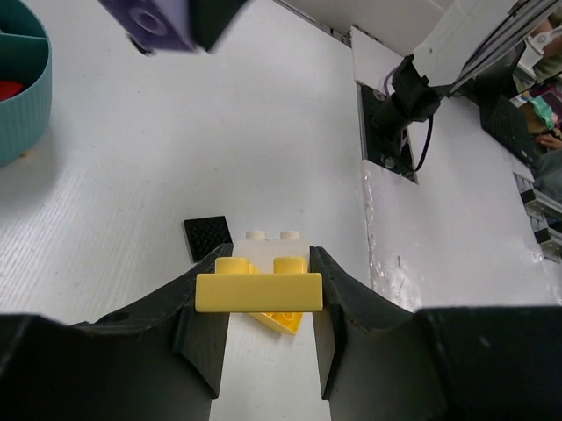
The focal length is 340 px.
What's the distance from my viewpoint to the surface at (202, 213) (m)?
0.383
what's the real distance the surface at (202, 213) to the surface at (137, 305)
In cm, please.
30.4
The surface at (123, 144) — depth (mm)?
371
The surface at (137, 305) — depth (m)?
0.085
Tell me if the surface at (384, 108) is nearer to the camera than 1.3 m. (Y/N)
Y
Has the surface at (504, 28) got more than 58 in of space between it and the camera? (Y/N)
N
